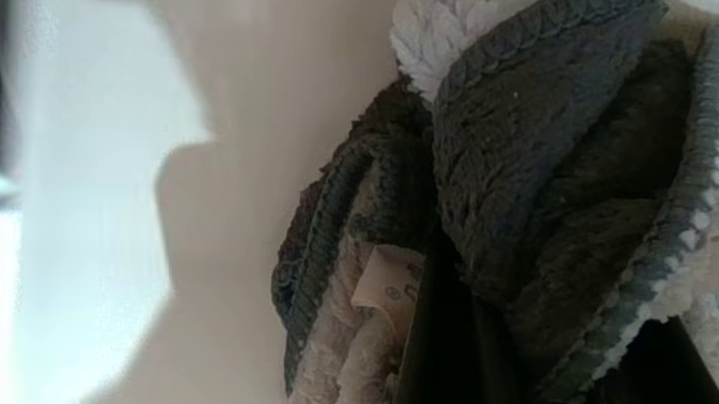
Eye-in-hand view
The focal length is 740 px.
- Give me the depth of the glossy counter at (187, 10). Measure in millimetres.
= 153
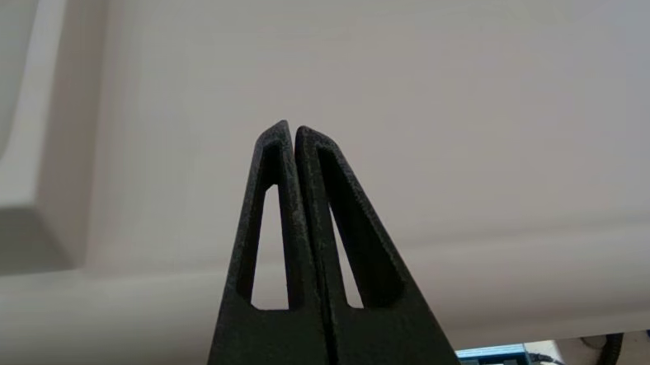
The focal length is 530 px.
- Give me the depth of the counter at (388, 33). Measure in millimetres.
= 354
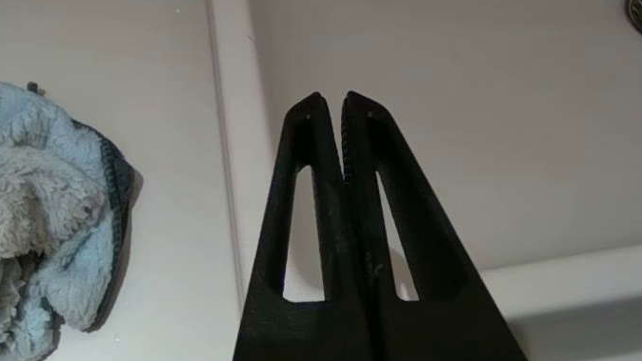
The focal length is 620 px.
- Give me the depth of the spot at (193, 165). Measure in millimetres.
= 281
